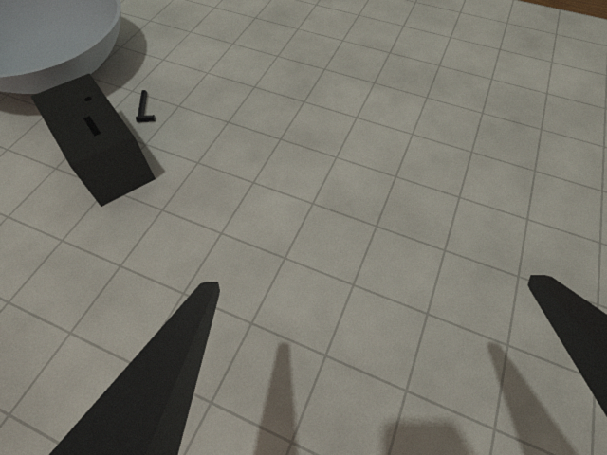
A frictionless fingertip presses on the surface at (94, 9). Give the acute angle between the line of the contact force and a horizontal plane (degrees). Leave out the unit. 39
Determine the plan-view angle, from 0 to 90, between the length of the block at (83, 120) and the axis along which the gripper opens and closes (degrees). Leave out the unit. 53
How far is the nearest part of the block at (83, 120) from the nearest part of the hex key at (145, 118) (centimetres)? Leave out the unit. 1.2
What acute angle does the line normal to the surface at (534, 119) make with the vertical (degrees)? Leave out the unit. 0
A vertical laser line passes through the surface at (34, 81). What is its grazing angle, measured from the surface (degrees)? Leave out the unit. 26
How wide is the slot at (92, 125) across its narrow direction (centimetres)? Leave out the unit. 0.4
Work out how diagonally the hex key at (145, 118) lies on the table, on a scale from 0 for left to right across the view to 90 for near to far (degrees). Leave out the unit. 84
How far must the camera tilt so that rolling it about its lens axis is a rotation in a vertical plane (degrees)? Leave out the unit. 58
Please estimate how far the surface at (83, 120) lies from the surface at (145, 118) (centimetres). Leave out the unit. 5.7
